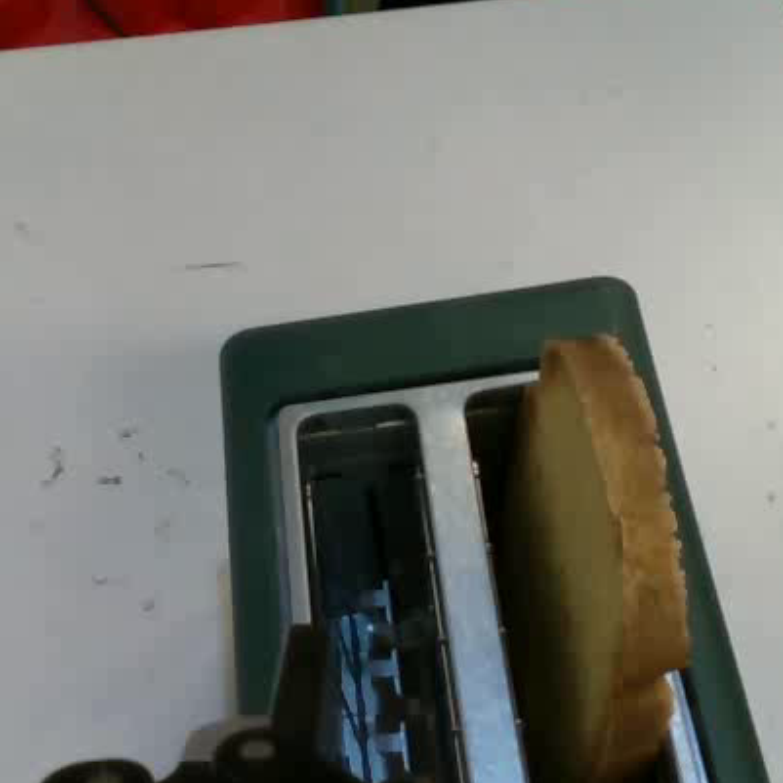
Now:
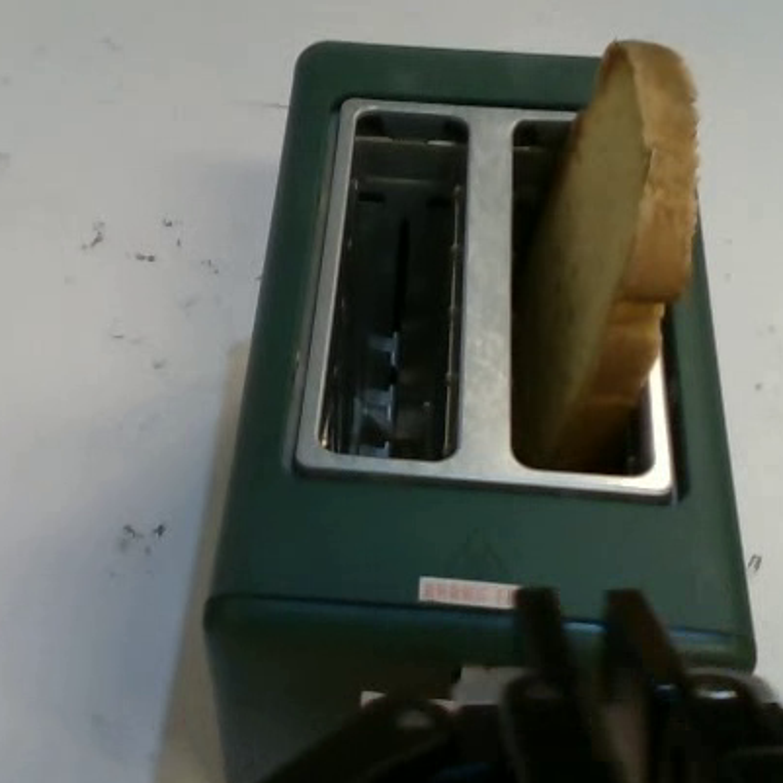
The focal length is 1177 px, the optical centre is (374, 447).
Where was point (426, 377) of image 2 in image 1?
[426, 634]
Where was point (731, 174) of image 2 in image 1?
[696, 243]
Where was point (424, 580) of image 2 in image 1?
out of view
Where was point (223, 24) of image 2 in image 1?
[136, 179]
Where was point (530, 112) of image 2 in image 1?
[477, 382]
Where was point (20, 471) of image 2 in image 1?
[31, 765]
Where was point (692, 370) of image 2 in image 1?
[711, 691]
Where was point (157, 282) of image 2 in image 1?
[127, 506]
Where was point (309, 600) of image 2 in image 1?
out of view
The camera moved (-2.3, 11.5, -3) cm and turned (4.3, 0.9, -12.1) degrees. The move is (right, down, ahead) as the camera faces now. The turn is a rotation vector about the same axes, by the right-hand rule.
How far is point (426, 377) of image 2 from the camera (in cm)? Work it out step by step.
In image 1: (426, 634)
Lens distortion: small
Corrected for the turn = (426, 634) rotated by (-4.3, -0.9, 12.1) degrees = (358, 730)
Parallax in y = 730 - 377 = 353 px
Pixels from centre = 730 - 447 = 283 px
Depth = (focal length * move down - pixels from centre * move ahead) / parallax = (1177 * 11.5 - 283 * (-3)) / 353 = (13535.5 - (-849)) / 353 = 14384.5 / 353 = 40.7 cm
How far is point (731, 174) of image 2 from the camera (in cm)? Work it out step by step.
In image 1: (696, 243)
Lens distortion: small
Corrected for the turn = (696, 243) rotated by (-4.3, -0.9, 12.1) degrees = (700, 402)
Parallax in y = 402 - 174 = 228 px
Pixels from centre = 402 - 447 = -45 px
Depth = (focal length * move down - pixels from centre * move ahead) / parallax = (1177 * 11.5 - (-45) * (-3)) / 228 = (13535.5 - 135) / 228 = 13400.5 / 228 = 58.8 cm
